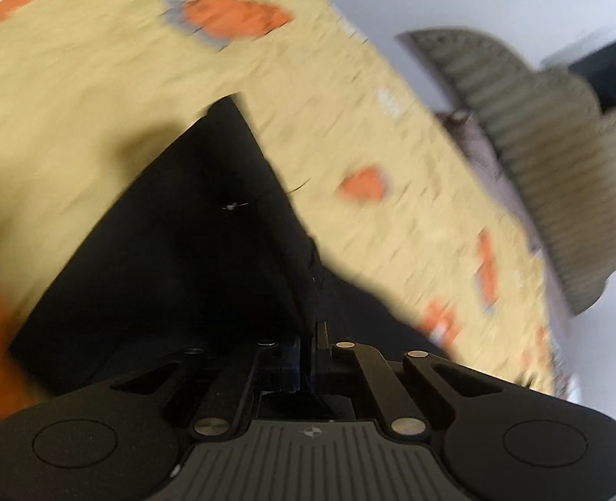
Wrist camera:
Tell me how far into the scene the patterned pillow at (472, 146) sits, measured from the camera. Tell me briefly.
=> 100.4 cm from the camera.
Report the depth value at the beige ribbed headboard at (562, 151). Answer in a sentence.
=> I'd estimate 108.9 cm.
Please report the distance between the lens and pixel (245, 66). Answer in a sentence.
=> It's 27.7 cm away.
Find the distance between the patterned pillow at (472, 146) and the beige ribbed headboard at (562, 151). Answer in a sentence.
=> They're about 54.6 cm apart.
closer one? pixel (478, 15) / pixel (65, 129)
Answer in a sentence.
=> Pixel (65, 129) is nearer.
